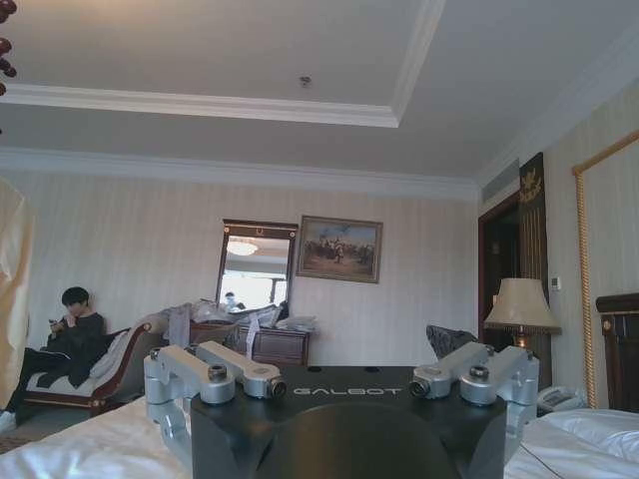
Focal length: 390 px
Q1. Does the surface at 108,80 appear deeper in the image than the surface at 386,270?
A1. no

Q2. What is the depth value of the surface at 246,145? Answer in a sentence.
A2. Its depth is about 3.62m.

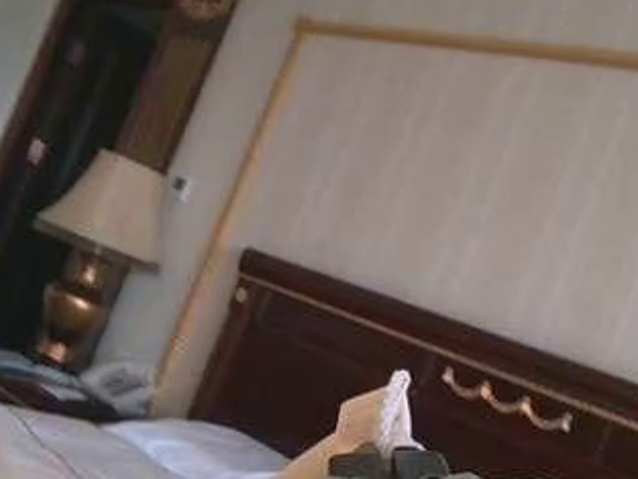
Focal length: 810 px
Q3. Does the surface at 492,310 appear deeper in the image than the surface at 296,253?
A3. no

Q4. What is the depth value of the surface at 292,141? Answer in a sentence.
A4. Its depth is about 2.68m.

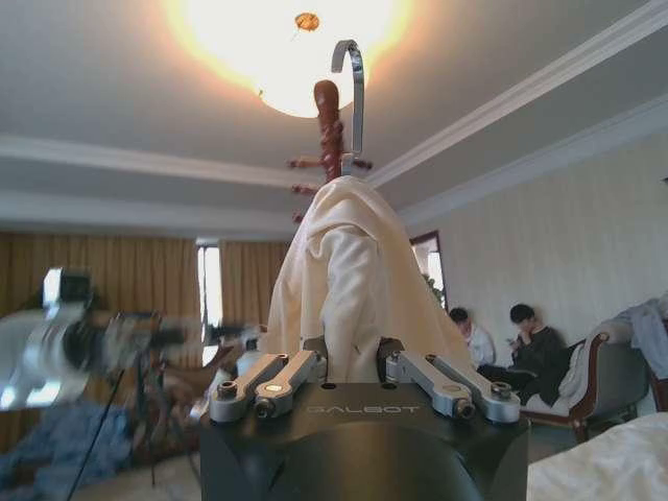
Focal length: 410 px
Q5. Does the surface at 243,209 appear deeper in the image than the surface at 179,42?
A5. yes

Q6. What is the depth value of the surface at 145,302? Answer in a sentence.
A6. Its depth is about 4.81m.

